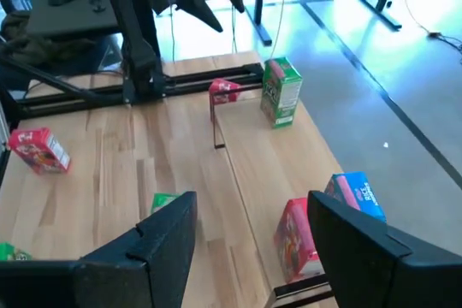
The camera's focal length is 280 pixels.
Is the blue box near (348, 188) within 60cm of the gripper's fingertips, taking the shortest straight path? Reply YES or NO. YES.
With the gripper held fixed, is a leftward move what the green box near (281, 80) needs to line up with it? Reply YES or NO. YES.
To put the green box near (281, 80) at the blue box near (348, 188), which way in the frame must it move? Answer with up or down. Down.
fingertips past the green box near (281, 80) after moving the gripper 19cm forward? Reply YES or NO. NO.
